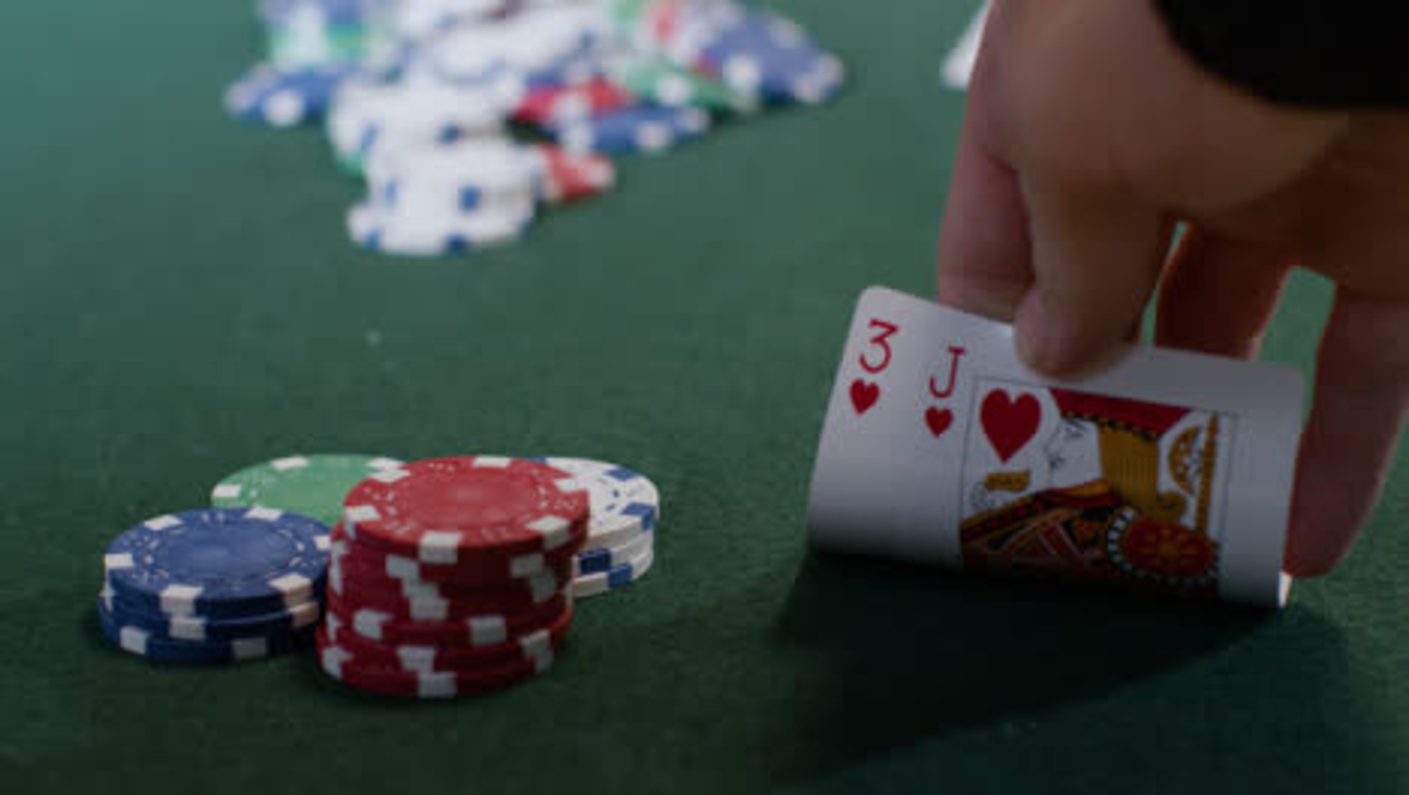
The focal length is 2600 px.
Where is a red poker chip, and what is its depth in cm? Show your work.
Pixel: (468, 510)
Endpoints: (344, 510), (588, 507)
Span in the image = √((588 - 344)² + (510 - 507)²) = 244 px
True span ≈ 3.8 cm
Depth = focal length × true span / span in the image = 2600 × 3.8 / 244 = 40.5 cm
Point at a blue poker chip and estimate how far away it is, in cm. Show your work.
Pixel: (221, 561)
Endpoints: (103, 567), (326, 558)
Span in the image = √((326 - 103)² + (567 - 558)²) = 223 px
True span ≈ 3.6 cm
Depth = focal length × true span / span in the image = 2600 × 3.6 / 223 = 42.0 cm
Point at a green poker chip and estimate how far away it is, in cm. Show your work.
Pixel: (299, 483)
Endpoints: (212, 495), (398, 465)
Span in the image = √((398 - 212)² + (495 - 465)²) = 188 px
True span ≈ 3.4 cm
Depth = focal length × true span / span in the image = 2600 × 3.4 / 188 = 47.0 cm
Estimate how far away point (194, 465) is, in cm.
49.6
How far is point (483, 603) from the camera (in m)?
0.403
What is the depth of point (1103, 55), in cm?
35.6
